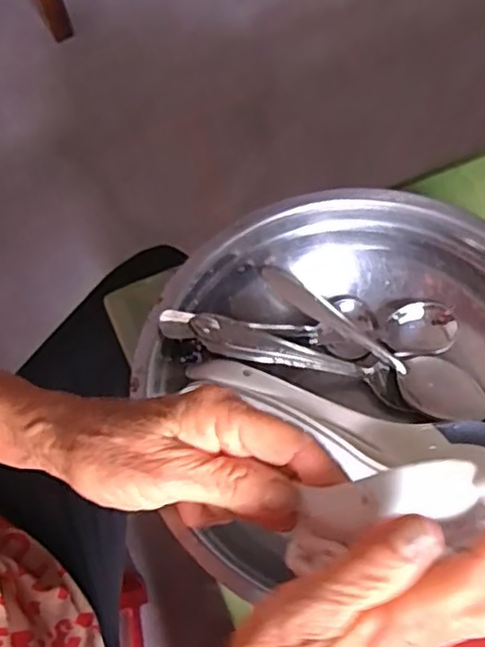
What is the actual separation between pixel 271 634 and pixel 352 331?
242 mm

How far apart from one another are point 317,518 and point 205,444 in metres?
0.055

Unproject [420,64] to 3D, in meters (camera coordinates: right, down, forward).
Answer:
(0.311, -0.437, 1.192)

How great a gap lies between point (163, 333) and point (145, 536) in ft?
1.857

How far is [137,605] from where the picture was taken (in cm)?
76.2

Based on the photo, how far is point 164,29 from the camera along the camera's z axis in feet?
4.257

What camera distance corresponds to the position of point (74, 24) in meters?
1.275

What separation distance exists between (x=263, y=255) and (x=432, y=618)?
0.897 ft

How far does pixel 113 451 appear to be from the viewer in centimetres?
25.4

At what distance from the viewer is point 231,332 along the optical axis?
1.314 ft

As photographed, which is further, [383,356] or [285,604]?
[383,356]

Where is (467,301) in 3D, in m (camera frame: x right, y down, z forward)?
(0.146, -0.011, 0.419)

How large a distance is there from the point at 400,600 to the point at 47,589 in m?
0.298

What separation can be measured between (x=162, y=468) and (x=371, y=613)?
0.316 ft

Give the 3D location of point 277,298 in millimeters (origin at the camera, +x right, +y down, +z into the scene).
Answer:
(24, -13, 439)

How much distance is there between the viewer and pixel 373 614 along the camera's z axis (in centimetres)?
21.2

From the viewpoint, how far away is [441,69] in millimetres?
1173

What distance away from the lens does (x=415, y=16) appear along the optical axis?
1259mm

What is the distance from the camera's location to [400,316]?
43.4cm
